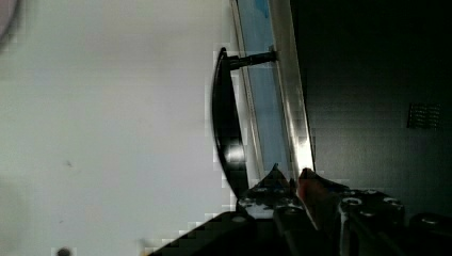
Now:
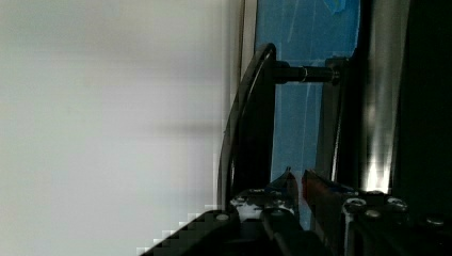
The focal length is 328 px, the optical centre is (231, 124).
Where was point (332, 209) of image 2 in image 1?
on the gripper
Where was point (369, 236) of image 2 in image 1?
on the gripper
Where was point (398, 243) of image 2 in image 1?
on the gripper
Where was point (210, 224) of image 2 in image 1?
on the gripper
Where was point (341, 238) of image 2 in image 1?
on the gripper
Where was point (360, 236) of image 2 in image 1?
on the gripper
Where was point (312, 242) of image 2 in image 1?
on the gripper
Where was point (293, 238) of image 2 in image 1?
on the gripper
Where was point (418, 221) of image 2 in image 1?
on the gripper
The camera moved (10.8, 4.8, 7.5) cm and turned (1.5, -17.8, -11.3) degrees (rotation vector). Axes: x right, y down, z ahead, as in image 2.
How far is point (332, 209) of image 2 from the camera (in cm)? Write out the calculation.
In image 1: it moves with the camera, so can't triangulate
Depth by eye ≈ 11.9 cm
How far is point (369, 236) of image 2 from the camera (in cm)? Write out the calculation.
In image 1: it moves with the camera, so can't triangulate
Depth by eye ≈ 8.7 cm
